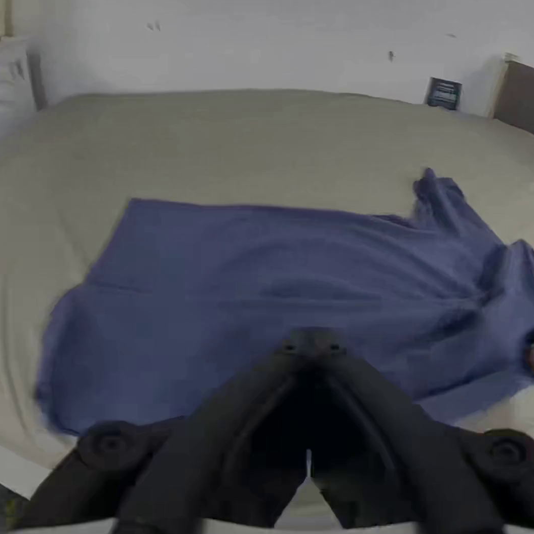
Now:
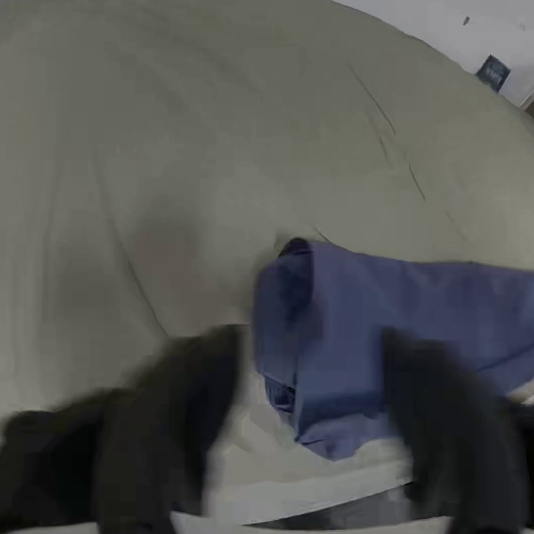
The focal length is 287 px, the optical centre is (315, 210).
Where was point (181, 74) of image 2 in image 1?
[65, 200]
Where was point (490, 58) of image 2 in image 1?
[432, 80]
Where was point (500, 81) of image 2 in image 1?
[455, 98]
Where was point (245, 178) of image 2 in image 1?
[72, 262]
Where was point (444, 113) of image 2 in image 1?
[328, 158]
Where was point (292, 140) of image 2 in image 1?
[115, 230]
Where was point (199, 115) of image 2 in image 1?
[62, 227]
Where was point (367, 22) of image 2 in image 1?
[279, 99]
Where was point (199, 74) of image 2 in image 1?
[75, 198]
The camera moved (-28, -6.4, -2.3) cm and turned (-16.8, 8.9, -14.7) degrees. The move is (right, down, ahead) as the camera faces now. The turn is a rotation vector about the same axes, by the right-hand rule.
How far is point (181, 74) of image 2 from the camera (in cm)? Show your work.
Same point in image 1: (65, 200)
Lens distortion: too large to triangulate
Depth ≈ 27.8 cm
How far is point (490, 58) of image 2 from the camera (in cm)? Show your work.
Same point in image 1: (432, 80)
Lens distortion: too large to triangulate
Depth ≈ 106.3 cm
